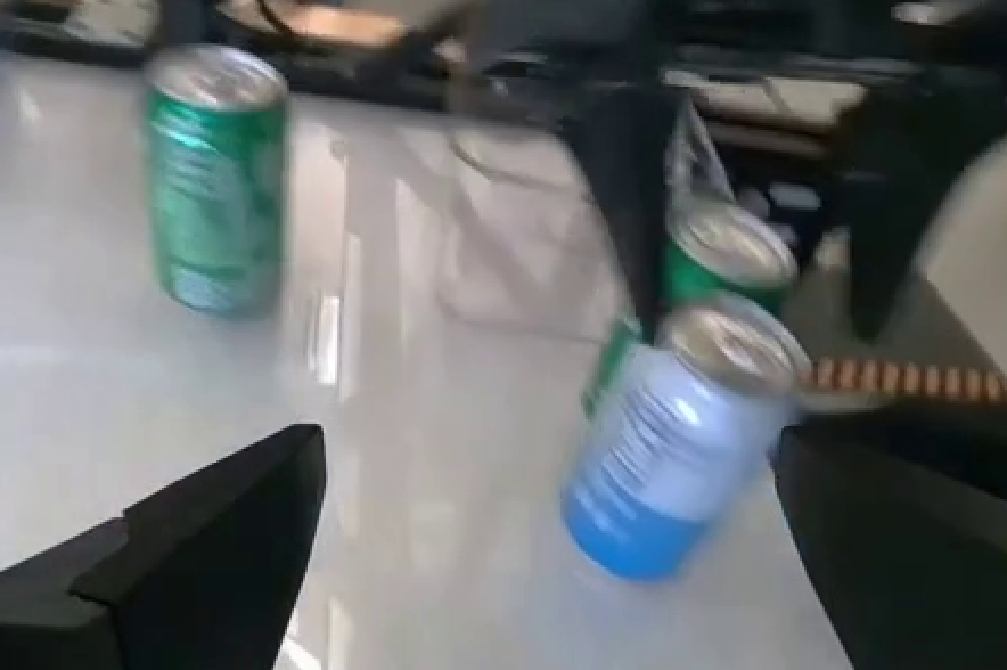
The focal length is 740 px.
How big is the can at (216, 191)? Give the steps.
Actual span ~ 13.0 cm
Edges: (216, 46), (216, 313)
Apparent span = 313 - 46 = 267 px
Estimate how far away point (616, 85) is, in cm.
18.3
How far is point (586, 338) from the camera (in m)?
0.44
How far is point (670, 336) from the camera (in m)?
0.27
